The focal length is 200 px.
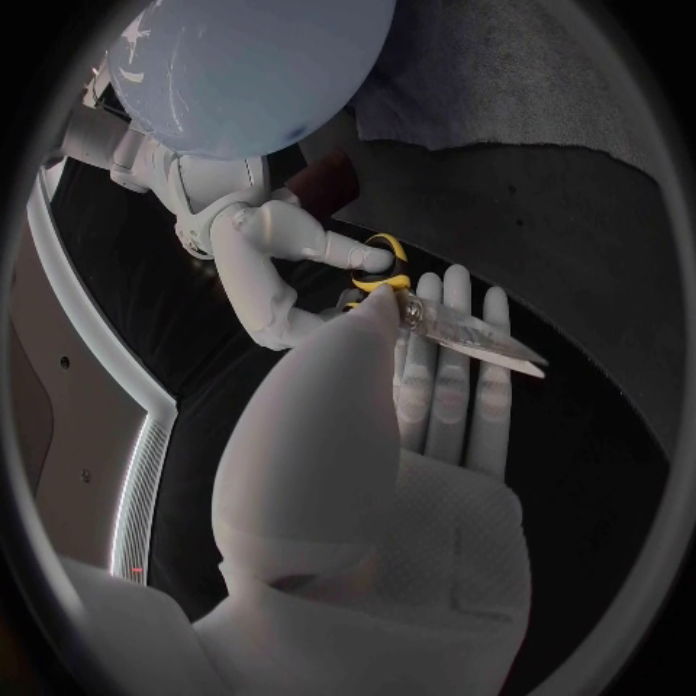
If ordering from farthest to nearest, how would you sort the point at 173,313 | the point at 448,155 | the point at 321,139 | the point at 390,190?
the point at 173,313
the point at 321,139
the point at 390,190
the point at 448,155

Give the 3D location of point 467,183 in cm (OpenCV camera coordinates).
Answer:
(9.9, -11.1, 12.7)

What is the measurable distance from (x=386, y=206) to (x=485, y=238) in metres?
0.171

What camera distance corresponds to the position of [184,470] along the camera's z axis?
2.343ft

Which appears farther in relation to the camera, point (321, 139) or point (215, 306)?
point (215, 306)

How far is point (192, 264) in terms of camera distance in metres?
0.899

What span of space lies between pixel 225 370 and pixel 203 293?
1.337 feet

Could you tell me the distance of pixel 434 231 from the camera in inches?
7.85

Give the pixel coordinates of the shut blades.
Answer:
[476,331]

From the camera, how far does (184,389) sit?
1.149m

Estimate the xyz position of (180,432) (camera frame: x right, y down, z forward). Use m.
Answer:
(-1.072, 0.426, 0.927)

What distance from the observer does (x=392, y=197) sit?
0.791 ft

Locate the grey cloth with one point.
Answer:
[492,80]

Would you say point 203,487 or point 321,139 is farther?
point 203,487

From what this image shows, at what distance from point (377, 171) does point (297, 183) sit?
5.02 inches

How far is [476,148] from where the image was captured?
10.2 centimetres

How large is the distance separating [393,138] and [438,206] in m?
0.079

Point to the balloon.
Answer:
(248,65)

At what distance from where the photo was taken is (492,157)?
94mm

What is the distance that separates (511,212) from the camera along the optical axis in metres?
0.104
